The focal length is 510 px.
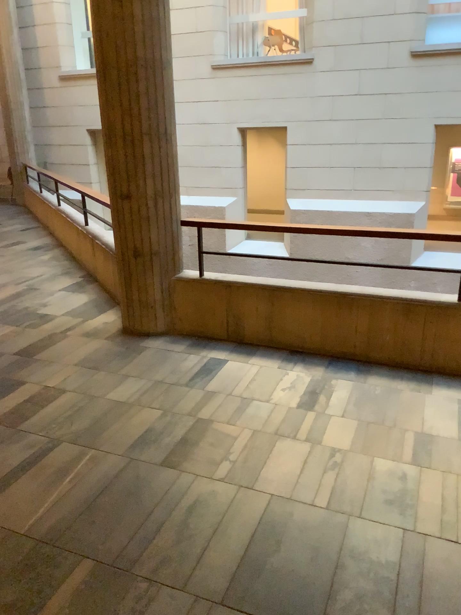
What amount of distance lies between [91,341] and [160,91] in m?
1.93

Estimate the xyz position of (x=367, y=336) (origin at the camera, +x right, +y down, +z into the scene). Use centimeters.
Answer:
(96, 25, 355)

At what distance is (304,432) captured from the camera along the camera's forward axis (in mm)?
2785

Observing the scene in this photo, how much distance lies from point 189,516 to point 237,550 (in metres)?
0.28

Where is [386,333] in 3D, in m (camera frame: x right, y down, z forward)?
(1.08, 0.23, 3.50)

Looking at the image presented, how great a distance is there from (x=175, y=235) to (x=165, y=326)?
0.74 metres

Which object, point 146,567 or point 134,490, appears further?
point 134,490

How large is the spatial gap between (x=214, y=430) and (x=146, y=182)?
6.19ft

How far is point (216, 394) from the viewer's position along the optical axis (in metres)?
3.20

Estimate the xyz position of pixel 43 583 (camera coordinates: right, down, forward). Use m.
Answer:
(-0.69, 1.05, 1.89)

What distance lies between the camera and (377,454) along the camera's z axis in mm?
2576

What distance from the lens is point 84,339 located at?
406 centimetres

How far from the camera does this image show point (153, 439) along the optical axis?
274cm

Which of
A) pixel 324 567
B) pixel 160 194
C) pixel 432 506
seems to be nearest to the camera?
pixel 324 567

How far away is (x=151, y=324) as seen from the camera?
409 centimetres

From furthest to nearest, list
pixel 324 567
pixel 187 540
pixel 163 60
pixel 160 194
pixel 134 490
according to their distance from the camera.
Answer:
pixel 160 194
pixel 163 60
pixel 134 490
pixel 187 540
pixel 324 567

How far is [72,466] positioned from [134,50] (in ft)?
8.75

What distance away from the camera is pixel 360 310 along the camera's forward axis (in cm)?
354

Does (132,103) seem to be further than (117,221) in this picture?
No

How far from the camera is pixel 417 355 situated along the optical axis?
344 centimetres

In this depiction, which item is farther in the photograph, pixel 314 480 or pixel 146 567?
pixel 314 480

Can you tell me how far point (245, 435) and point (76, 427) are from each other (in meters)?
0.94

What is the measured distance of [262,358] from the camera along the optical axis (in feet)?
12.1
